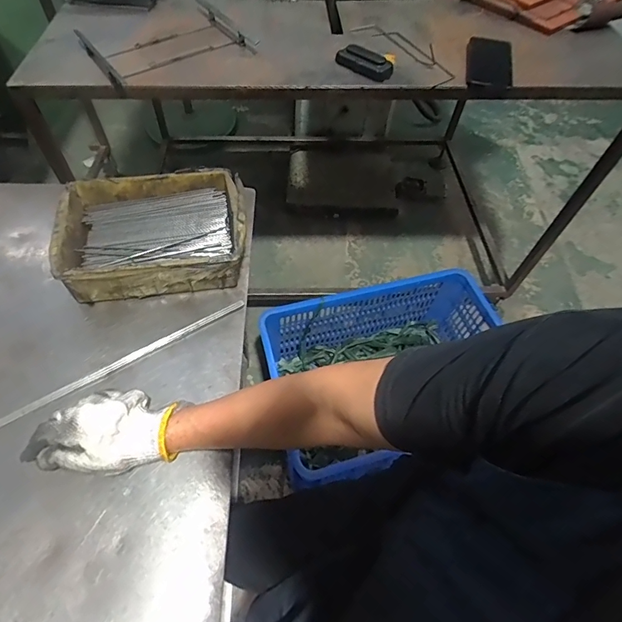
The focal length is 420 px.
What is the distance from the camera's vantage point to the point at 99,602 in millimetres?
415

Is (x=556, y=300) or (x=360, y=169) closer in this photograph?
(x=556, y=300)

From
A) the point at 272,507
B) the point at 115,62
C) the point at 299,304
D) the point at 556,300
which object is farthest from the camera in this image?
the point at 556,300

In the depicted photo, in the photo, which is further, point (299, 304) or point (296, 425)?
point (299, 304)

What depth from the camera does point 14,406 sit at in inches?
19.10

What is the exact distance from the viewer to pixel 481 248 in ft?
4.817

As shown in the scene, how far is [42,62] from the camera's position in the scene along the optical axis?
69.3cm

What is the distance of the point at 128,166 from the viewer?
1.684 meters

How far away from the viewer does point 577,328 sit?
0.230 m

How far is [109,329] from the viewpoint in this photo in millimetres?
554

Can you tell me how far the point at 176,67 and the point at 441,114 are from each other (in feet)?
4.540

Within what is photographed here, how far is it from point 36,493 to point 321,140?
1.568 metres

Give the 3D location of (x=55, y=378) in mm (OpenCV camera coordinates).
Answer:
(-315, 81, 505)

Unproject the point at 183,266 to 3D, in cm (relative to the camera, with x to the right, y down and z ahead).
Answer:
(-16.5, -5.8, 52.5)

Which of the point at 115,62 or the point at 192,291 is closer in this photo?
the point at 192,291

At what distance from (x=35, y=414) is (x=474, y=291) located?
3.311 ft

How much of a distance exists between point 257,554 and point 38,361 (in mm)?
391

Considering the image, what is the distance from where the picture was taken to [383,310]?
1.202m

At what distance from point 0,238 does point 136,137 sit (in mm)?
1380

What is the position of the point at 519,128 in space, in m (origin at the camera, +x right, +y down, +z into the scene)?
(0.908, -0.803, 1.806)

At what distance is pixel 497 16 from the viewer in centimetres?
81.5

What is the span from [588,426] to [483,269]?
4.329ft

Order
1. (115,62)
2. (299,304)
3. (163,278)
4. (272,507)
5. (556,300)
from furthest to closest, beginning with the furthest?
(556,300)
(299,304)
(115,62)
(272,507)
(163,278)
